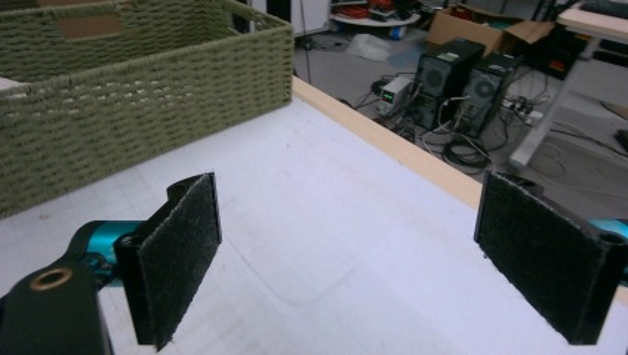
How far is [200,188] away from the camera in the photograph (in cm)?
8.9

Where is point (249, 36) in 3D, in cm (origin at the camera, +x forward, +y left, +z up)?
(39.4, 7.9, 17.3)

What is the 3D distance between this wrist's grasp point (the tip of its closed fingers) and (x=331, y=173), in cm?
27.7

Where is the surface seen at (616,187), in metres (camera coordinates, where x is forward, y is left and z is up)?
(1.410, -1.336, -0.045)

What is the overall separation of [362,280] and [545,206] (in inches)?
9.07

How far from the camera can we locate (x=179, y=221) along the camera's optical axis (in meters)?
0.076

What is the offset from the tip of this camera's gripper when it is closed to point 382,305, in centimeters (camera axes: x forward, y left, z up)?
(15.6, -4.9, -10.1)

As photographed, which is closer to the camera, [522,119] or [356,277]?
[356,277]

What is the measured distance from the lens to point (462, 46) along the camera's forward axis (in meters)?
1.602

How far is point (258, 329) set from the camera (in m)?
0.249

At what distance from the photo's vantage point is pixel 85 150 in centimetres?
33.1

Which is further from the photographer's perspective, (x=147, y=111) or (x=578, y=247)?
(x=147, y=111)

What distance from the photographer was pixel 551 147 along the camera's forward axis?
5.308 ft

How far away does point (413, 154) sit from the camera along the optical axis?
17.55 inches

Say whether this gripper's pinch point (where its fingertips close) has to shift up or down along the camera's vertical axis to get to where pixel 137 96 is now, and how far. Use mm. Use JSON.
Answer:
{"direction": "up", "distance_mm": 92}

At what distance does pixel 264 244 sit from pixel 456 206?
21.6 centimetres

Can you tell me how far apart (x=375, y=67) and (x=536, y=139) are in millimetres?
1157

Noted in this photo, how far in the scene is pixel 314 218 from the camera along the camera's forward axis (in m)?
0.336

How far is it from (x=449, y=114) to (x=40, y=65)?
1606 millimetres

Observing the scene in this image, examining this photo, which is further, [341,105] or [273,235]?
[341,105]

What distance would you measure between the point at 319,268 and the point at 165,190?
0.193 meters

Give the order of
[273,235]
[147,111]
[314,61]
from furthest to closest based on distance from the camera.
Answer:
[314,61], [147,111], [273,235]

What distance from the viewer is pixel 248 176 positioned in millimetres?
378

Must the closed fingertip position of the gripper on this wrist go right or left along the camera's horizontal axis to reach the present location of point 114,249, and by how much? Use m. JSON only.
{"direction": "left", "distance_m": 0.046}

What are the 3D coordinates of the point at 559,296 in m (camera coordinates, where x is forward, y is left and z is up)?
(0.067, -0.052, -0.025)

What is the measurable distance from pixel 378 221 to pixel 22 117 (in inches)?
13.45

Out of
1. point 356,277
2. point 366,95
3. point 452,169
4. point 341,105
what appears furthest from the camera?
point 366,95
